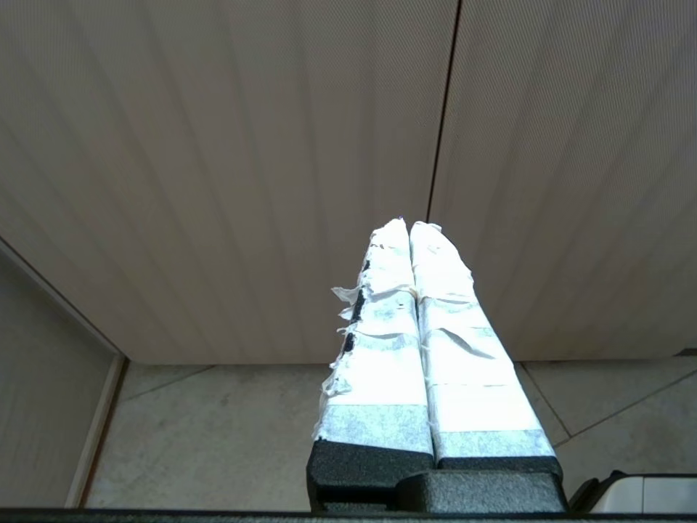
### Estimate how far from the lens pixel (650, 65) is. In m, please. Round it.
Pixel (650, 65) appears at a camera distance of 0.31 m.

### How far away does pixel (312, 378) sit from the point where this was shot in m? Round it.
Pixel (312, 378) appears at a camera distance of 0.80 m.

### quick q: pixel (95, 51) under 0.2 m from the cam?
no

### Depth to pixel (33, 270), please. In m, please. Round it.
The estimated depth of pixel (33, 270) from the camera is 0.55 m.

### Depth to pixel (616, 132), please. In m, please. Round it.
Along the camera's viewing axis, pixel (616, 132) is 0.36 m out.

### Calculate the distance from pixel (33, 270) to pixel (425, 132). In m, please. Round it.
Going straight from pixel (33, 270) to pixel (425, 132) covers 0.47 m.

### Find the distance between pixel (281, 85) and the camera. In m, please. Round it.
The camera sees pixel (281, 85) at a depth of 0.33 m.

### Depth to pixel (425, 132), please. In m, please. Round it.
Seen from the camera, pixel (425, 132) lies at a depth of 0.36 m.

